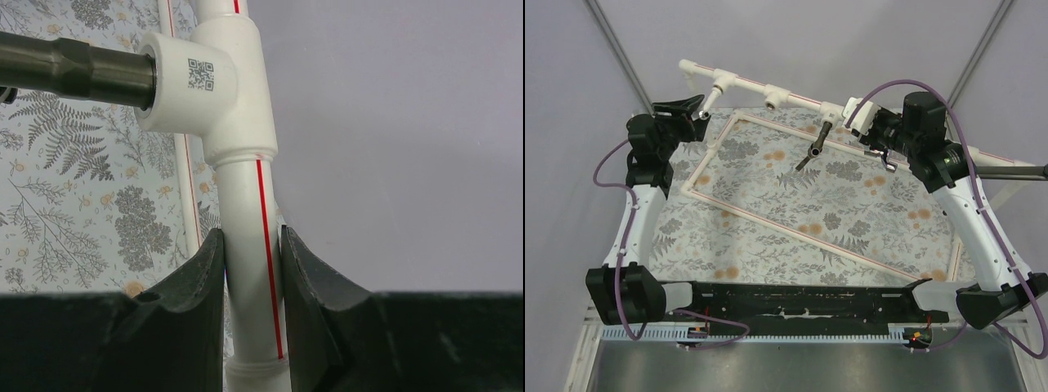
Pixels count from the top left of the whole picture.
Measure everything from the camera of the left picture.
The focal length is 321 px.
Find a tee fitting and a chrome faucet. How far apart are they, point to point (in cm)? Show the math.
Tee fitting: at (204, 82), depth ~ 12.1 cm
Chrome faucet: at (73, 70), depth ~ 10.4 cm
Gap in the image plane ~ 4.0 cm
Depth gap = 12.1 - 10.4 = 1.7 cm
Total distance = sqrt(gap in the image plane**2 + depth gap**2) = sqrt(4.0**2 + 1.7**2) = 4.3 cm
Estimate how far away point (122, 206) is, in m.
0.479
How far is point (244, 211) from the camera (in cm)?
13.1
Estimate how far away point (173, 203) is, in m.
0.537
